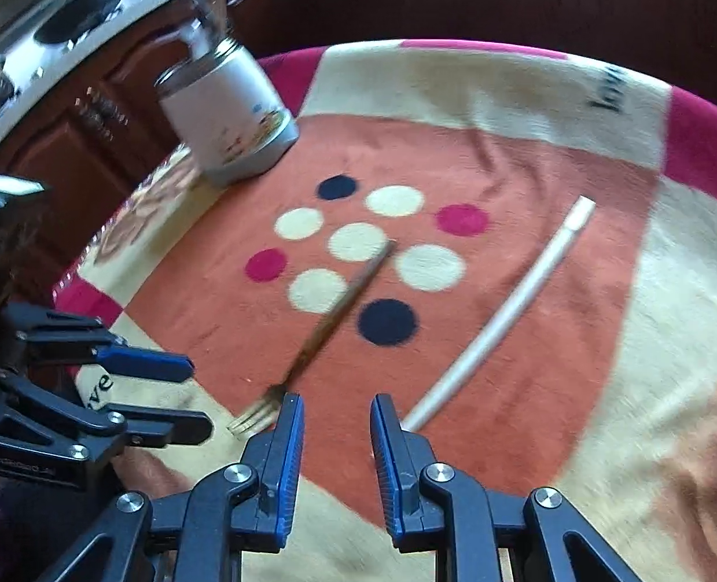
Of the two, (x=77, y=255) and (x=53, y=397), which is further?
(x=77, y=255)

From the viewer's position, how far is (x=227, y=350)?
21.4cm

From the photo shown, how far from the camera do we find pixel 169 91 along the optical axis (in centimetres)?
24.4

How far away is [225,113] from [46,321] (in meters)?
0.220

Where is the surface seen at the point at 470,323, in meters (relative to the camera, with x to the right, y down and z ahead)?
(0.057, 0.016, 0.176)

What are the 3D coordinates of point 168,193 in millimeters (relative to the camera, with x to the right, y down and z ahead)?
(-226, -122, 376)

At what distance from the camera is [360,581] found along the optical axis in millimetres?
119

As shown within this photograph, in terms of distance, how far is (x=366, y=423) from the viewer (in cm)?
16.4

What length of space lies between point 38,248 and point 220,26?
75.9 cm

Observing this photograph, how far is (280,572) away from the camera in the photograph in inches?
5.09

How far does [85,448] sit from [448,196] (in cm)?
24.2

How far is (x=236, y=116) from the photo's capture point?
274 millimetres

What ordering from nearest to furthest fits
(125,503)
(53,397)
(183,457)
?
(125,503), (53,397), (183,457)

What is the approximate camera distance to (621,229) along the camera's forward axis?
0.173m

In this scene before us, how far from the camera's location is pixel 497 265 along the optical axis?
189mm

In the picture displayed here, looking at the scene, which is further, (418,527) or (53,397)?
(53,397)

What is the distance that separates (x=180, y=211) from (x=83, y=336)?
20.8 centimetres

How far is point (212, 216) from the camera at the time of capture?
0.306 metres

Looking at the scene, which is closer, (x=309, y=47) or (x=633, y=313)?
(x=633, y=313)

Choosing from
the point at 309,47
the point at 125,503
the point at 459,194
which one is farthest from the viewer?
the point at 309,47

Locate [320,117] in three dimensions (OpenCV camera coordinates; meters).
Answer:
(-0.036, -0.177, 0.331)

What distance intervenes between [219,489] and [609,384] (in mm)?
162

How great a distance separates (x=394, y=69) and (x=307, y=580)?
38.5 centimetres
